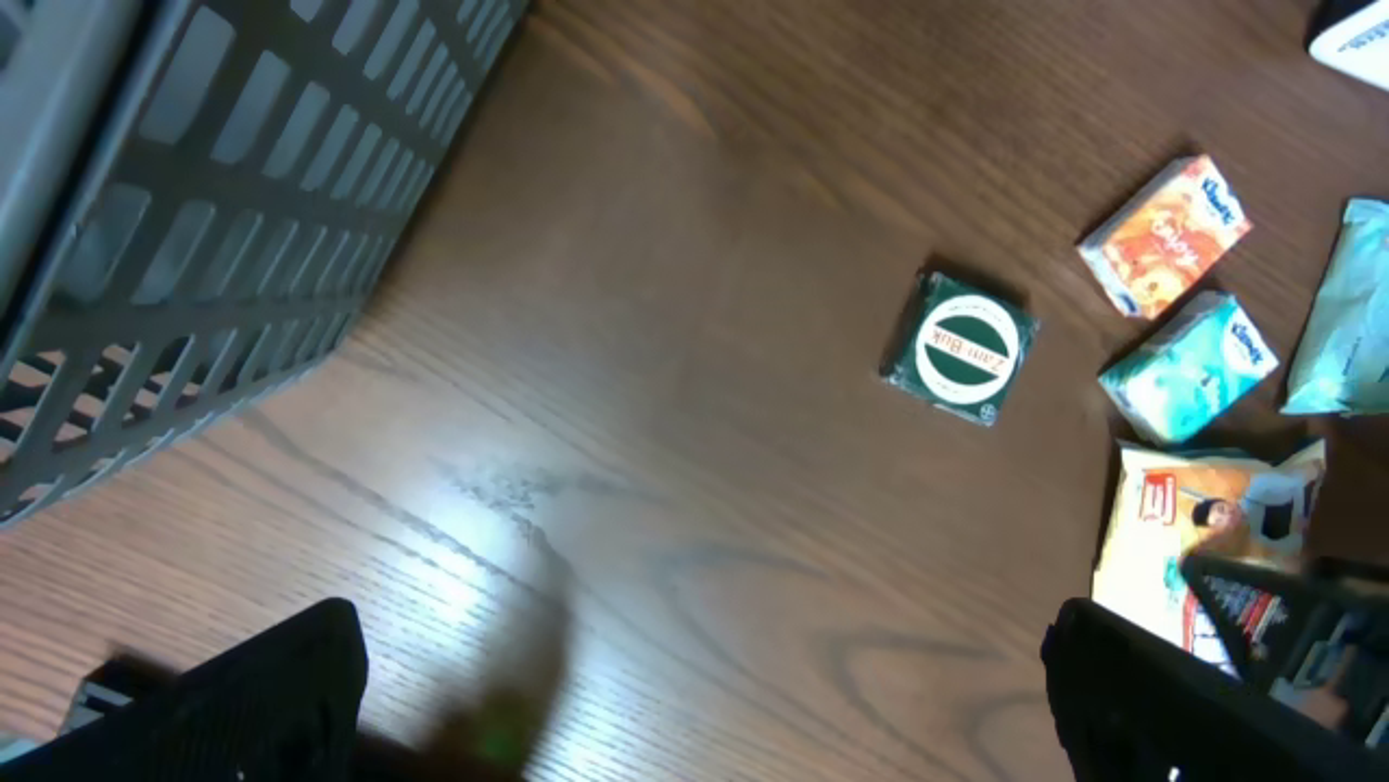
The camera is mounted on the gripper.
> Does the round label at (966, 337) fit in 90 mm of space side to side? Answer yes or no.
yes
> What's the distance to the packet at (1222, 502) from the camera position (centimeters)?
39.9 cm
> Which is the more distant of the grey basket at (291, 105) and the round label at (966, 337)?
the round label
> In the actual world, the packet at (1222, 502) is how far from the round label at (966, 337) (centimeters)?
19.0 cm
